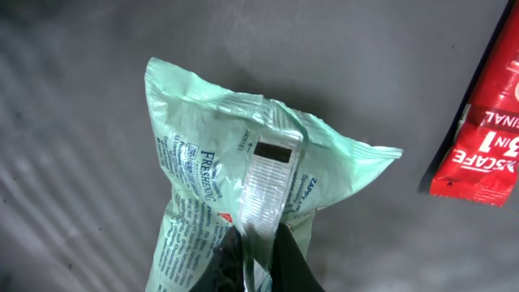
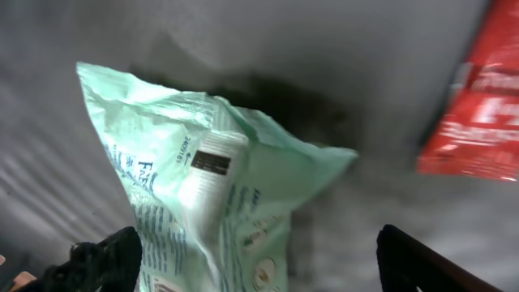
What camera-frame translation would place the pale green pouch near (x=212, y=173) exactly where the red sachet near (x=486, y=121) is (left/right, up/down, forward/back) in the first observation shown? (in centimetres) right by 10.2, up by 1.9 and forward by 0.5
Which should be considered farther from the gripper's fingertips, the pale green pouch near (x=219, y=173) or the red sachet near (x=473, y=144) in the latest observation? red sachet
